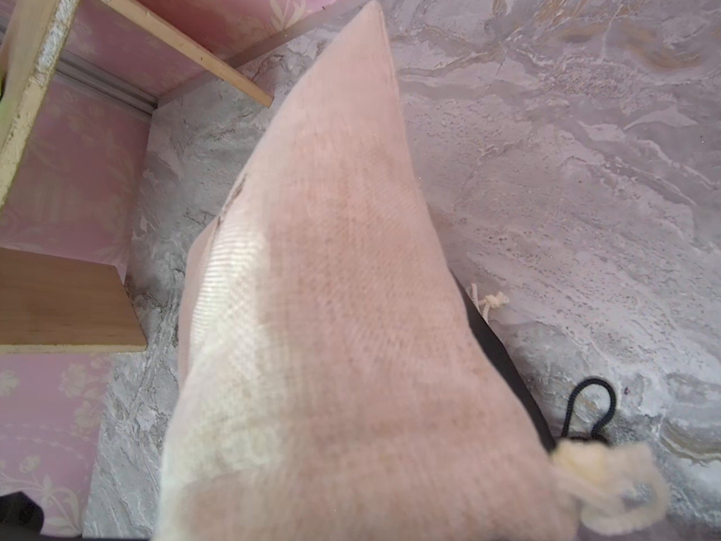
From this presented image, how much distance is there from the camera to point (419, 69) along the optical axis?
359 millimetres

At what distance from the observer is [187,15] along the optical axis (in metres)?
0.53

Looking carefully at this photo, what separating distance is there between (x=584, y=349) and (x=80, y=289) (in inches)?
26.71

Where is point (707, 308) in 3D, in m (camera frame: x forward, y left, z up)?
(0.210, -0.203, -0.020)

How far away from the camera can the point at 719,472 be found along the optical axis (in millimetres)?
198

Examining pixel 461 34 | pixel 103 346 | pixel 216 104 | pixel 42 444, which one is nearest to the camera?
pixel 461 34

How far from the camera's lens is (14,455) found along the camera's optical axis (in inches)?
23.93

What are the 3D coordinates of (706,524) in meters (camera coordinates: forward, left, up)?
(0.199, -0.190, -0.130)

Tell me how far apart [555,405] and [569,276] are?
0.272 ft

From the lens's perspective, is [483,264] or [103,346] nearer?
[483,264]

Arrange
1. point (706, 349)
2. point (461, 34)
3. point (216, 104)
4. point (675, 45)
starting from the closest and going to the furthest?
point (706, 349) < point (675, 45) < point (461, 34) < point (216, 104)

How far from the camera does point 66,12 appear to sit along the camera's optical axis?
0.33 metres

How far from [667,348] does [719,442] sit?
0.05 m

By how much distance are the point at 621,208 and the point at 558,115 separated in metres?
0.08

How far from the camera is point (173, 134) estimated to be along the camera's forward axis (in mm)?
642

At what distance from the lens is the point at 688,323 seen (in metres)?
0.21

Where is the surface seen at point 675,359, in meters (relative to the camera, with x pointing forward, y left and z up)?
(0.216, -0.188, -0.049)

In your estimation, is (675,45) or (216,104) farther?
(216,104)

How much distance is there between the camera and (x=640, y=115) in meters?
0.24

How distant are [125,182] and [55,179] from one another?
0.10 metres

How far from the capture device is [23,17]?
40.8 centimetres

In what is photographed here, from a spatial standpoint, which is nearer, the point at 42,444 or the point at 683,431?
the point at 683,431

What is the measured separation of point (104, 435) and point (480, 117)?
0.70 meters
